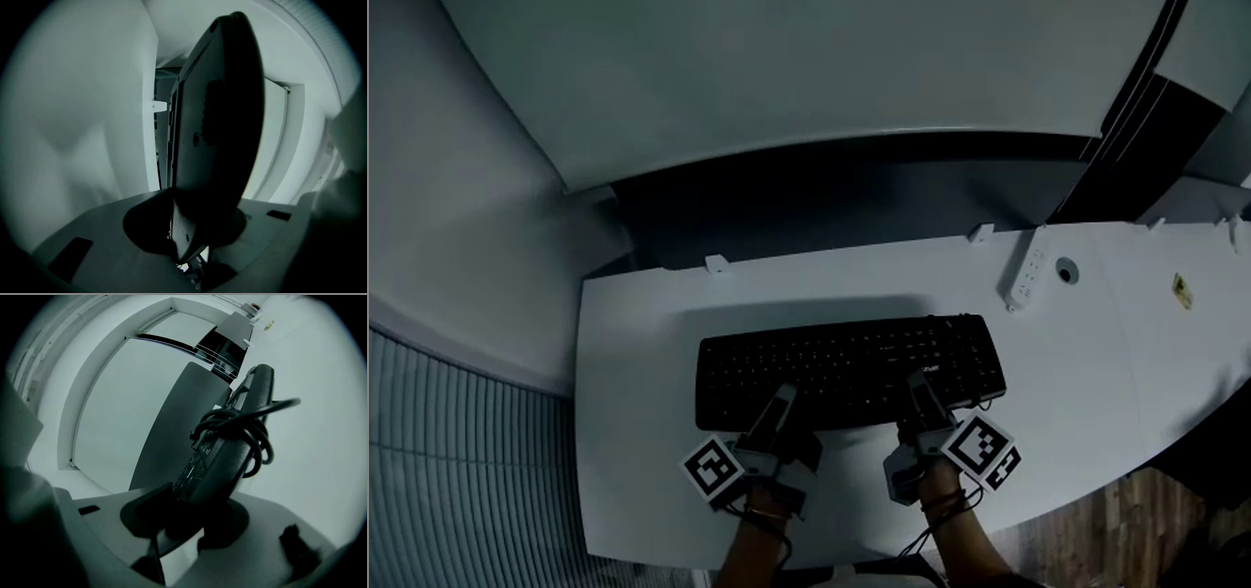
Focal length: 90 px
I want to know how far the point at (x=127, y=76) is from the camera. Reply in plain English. It's 12.9 cm away.
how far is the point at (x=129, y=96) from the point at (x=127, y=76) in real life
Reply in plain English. Roughly 4.1 cm in a straight line.
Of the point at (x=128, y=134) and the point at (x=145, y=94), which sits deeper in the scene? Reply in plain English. The point at (x=145, y=94) is deeper.
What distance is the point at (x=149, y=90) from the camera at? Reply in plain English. Around 24.1 cm.
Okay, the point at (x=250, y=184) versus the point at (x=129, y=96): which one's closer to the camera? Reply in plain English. The point at (x=129, y=96) is in front.
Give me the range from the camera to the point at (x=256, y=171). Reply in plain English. That's 55.4 cm.
